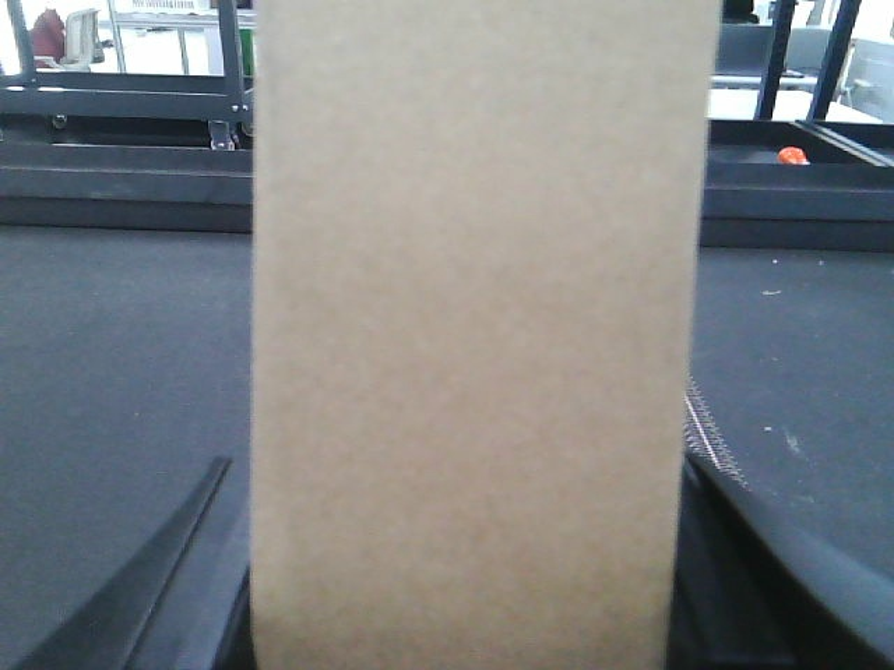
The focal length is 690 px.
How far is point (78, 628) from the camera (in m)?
0.068
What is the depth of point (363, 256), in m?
0.076
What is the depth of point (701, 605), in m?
0.075
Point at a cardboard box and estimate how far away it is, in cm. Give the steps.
Pixel: (475, 279)
Edges: (253, 332), (690, 337)
Size in pixels = sqrt((690 - 253)^2 + (337 - 332)^2) = 437 px
Real size ≈ 5.1 cm
Distance from the camera = focal length * real size / size in pixels = 690 * 5.1 / 437 = 8.1 cm
